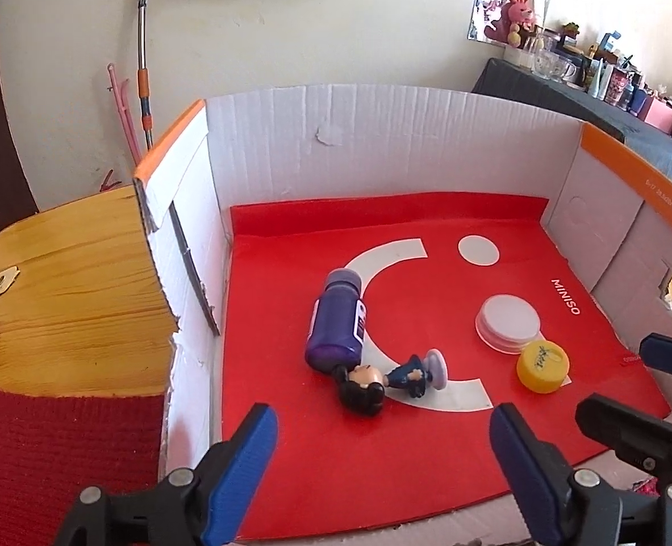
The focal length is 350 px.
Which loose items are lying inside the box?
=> A bottle, a small figurine and two round lids
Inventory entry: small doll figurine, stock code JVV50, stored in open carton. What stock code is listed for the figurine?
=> JVV50
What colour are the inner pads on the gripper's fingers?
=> Blue
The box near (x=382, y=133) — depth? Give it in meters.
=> 0.218 m
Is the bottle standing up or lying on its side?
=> Lying on its side
